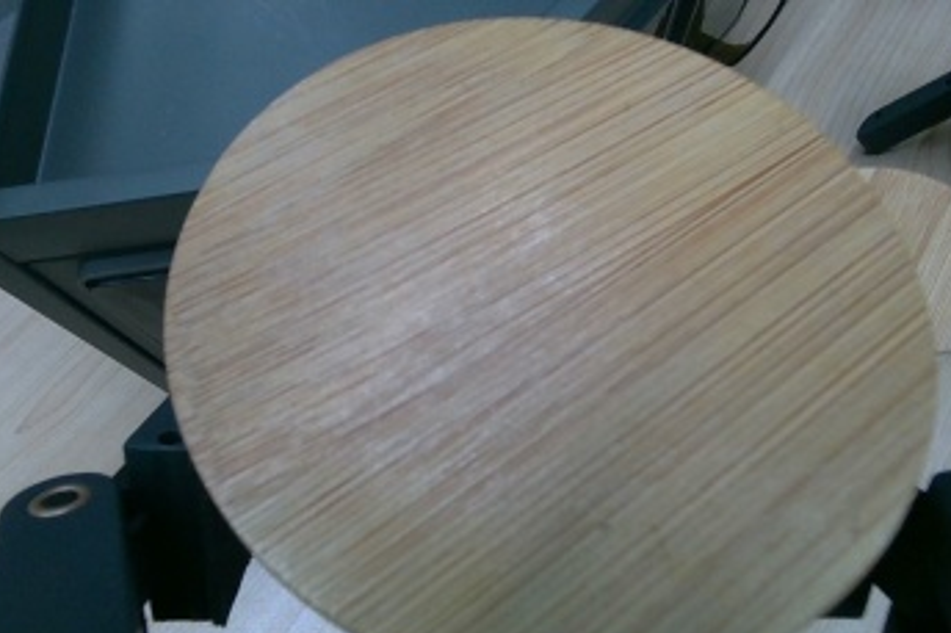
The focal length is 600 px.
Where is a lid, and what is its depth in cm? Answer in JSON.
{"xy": [554, 333], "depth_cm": 5.8}
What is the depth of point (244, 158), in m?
0.07
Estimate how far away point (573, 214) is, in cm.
6.3
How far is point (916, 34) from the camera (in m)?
0.34
